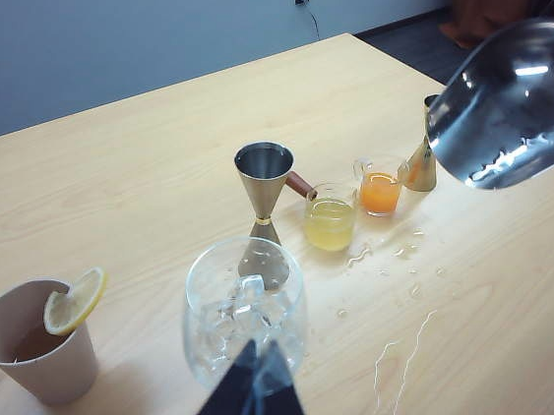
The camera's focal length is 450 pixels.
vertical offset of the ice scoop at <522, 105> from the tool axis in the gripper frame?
2.2cm down
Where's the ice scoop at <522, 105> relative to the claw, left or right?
right
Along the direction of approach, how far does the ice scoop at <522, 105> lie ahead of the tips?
about 22.1cm
